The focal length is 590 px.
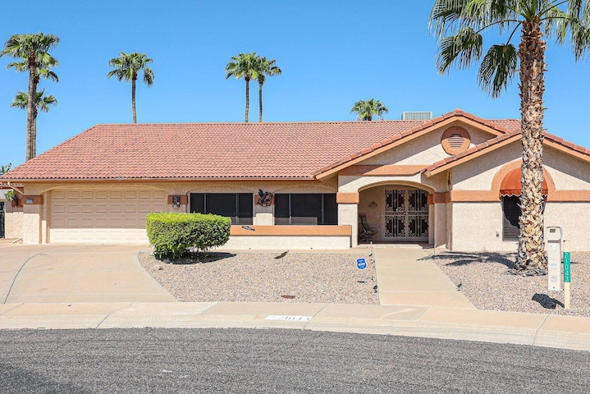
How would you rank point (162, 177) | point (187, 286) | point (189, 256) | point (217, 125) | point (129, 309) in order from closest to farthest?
point (129, 309) < point (187, 286) < point (189, 256) < point (162, 177) < point (217, 125)

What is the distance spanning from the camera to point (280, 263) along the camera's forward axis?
58.4ft

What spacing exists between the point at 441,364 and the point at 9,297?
10564mm

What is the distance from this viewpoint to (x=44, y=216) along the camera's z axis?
82.3ft

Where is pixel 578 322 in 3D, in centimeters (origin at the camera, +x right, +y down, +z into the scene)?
(490, 217, 1002)

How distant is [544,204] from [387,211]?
742 centimetres

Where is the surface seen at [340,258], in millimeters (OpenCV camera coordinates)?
(1435, 1942, 18628)

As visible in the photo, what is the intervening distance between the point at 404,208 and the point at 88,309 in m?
16.3

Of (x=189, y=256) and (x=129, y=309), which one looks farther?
(x=189, y=256)

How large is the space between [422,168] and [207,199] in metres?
8.74

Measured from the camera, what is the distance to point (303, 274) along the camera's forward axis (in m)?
15.7

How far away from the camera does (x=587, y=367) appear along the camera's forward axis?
24.1 ft

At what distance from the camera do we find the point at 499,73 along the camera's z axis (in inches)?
677

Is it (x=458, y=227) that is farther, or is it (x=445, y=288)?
(x=458, y=227)

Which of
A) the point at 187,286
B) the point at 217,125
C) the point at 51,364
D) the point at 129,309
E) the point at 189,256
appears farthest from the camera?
the point at 217,125

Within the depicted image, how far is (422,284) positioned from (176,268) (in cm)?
712

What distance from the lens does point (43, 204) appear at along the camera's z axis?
82.5ft

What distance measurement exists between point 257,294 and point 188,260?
17.8ft

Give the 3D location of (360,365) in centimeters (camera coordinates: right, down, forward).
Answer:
(84, 215, 745)

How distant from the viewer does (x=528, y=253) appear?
1474 cm

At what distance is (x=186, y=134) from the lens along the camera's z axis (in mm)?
28260

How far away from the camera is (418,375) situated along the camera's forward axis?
6977mm

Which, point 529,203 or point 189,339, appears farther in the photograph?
point 529,203
